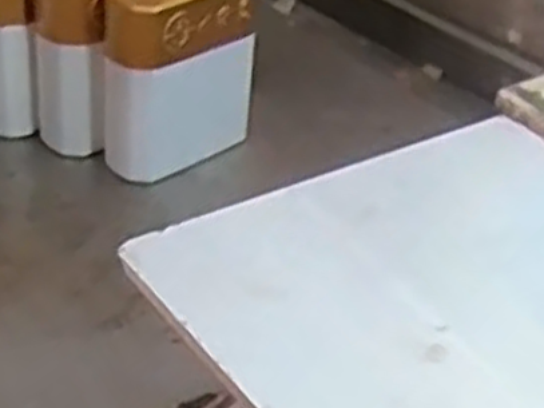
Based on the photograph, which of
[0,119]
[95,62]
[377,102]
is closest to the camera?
[95,62]

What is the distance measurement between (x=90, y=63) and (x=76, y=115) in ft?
0.143

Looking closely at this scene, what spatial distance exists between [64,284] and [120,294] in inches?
1.33

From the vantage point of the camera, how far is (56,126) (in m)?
0.652

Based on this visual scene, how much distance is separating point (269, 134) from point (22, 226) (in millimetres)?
323

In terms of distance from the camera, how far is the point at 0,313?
0.539 meters

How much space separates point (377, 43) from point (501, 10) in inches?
4.72

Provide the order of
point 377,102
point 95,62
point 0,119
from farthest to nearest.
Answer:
1. point 377,102
2. point 0,119
3. point 95,62

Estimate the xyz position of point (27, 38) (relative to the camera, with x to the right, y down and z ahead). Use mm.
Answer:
(-163, -110, 630)

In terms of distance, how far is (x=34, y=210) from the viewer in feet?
2.043

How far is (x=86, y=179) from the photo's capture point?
0.652m

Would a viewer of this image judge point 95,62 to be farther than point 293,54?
No

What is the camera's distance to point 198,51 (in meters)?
0.614

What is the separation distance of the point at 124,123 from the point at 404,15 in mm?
335

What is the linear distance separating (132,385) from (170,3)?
23.1cm

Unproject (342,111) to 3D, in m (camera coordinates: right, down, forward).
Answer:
(0.063, -0.083, 0.870)

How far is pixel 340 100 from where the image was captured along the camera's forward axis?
870mm

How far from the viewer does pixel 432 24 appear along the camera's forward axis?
0.851m

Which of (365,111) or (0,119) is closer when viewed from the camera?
(0,119)

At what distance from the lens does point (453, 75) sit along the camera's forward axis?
0.854 metres

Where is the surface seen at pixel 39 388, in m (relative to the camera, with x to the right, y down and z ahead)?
(-0.120, 0.096, 0.497)

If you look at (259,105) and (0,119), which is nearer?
(0,119)

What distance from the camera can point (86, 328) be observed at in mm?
534
